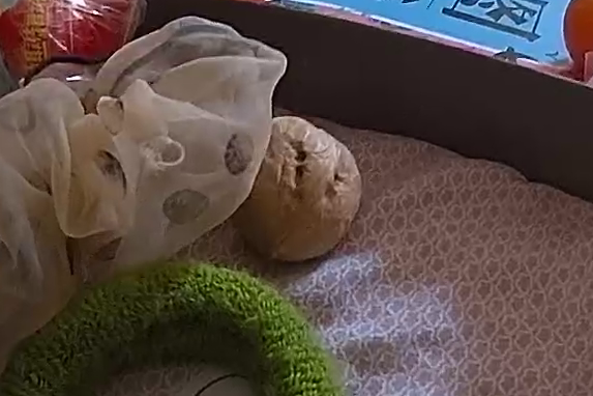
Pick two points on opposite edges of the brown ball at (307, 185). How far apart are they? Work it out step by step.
Physical size: about 3.3 cm
Edge pixels: (275, 263), (329, 133)
Size in the image = sqrt((329 - 275)^2 + (263 - 133)^2) = 141 px
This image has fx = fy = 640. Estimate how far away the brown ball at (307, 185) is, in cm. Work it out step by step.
Distance = focal length * physical size / size in the image = 640 * 3.3 / 141 = 15.0 cm
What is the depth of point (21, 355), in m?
0.120
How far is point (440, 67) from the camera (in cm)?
16.2
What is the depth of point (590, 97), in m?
0.148
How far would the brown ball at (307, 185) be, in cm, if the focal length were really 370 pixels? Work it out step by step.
Distance = focal length * physical size / size in the image = 370 * 3.3 / 141 = 8.7 cm
